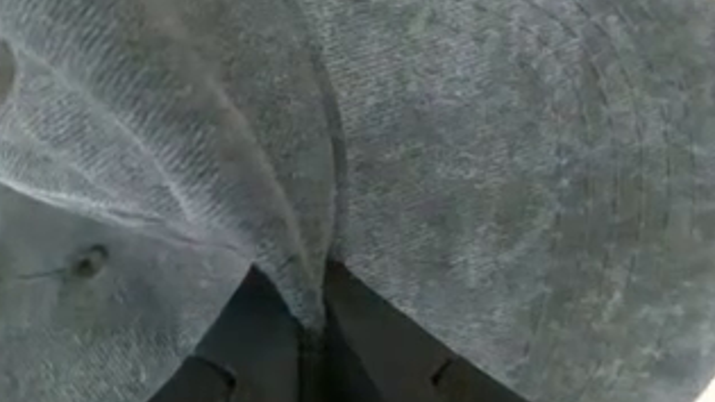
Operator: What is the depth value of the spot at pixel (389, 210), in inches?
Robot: approx. 4.7 in
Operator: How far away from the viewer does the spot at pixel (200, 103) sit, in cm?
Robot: approx. 8.8 cm
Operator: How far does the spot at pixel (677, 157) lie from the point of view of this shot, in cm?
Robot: approx. 12.8 cm
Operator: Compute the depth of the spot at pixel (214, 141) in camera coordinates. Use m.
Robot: approx. 0.088 m
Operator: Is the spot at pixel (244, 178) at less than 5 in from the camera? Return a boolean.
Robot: true
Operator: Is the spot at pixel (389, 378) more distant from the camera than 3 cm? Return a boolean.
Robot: true
